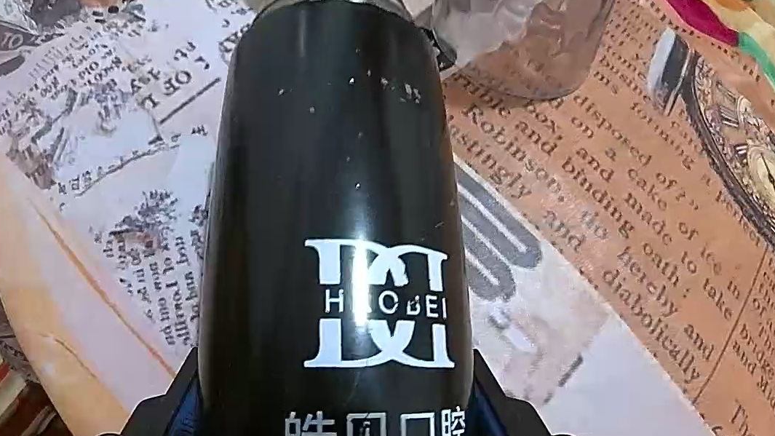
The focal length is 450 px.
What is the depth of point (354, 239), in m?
0.083
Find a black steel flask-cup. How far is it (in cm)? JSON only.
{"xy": [337, 349], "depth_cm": 7.7}
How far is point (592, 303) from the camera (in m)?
0.133
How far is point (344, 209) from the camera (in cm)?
8.5
